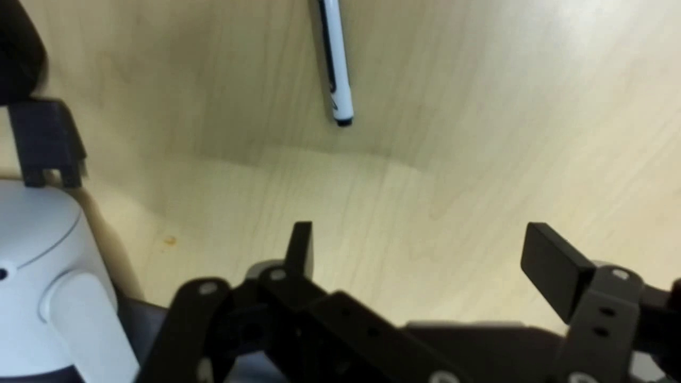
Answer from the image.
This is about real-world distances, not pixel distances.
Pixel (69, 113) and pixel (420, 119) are 18.8 cm apart.
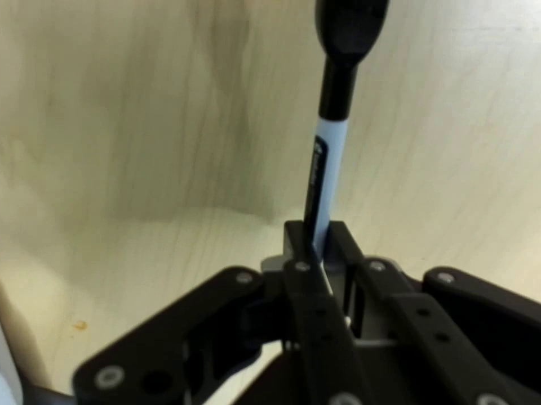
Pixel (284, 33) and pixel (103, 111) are 8.7 cm apart.
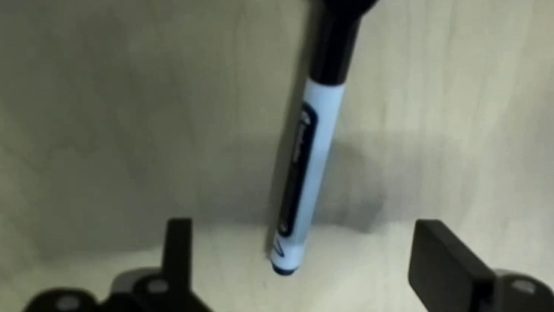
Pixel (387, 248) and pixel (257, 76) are 9.0 cm apart.
